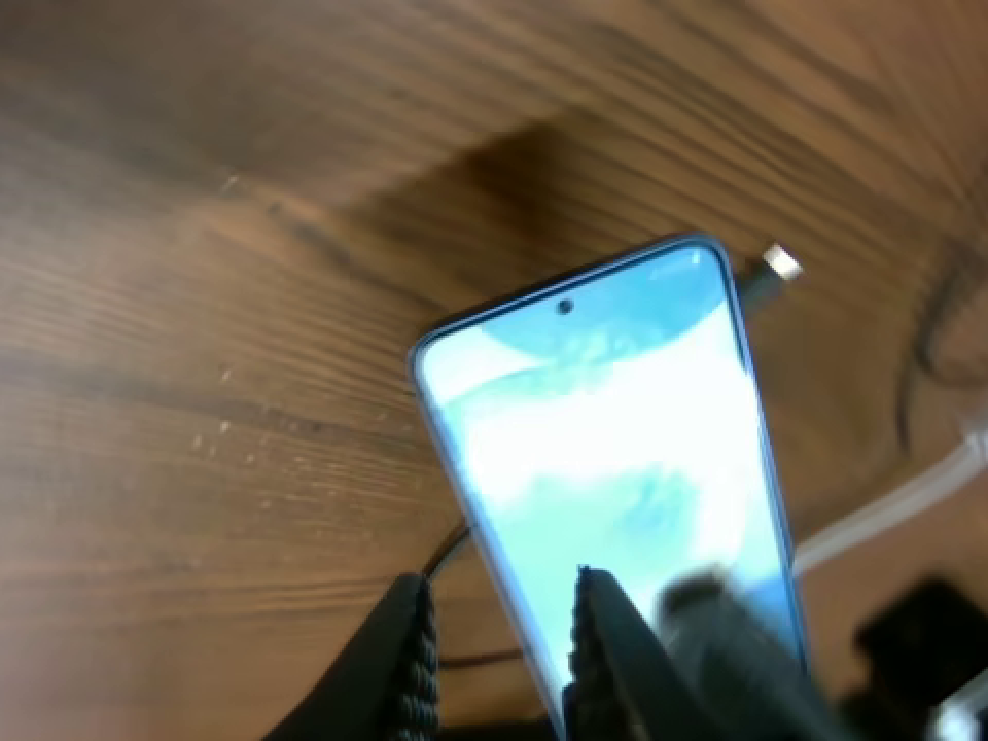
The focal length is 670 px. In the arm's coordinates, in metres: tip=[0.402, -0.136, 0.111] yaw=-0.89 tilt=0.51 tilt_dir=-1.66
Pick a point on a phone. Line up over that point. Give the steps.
Phone: pixel (589, 394)
Going straight down, the gripper lands at: (308, 192)
Offset right in the image ≈ 0.048 m
Offset up in the image ≈ -0.025 m
Image right, in the arm's axes = (cos(yaw), sin(yaw)) = (cos(-0.89), sin(-0.89)) = (0.629, -0.777)
Image up, in the arm's axes = (-sin(yaw), cos(yaw)) = (0.777, 0.629)
Move = offset right × image right + offset up × image up = 0.048 × (0.629, -0.777) + (-0.025) × (0.777, 0.629) = (0.011, -0.053) m
New position = tip + move = (0.402, -0.136) + (0.011, -0.053) = (0.413, -0.189) m
Distance to move = √(0.011² + (-0.053)²) = 0.054 m
Lined up before moving (within 0.02 m)? 0.054 ≥ 0.02, so no
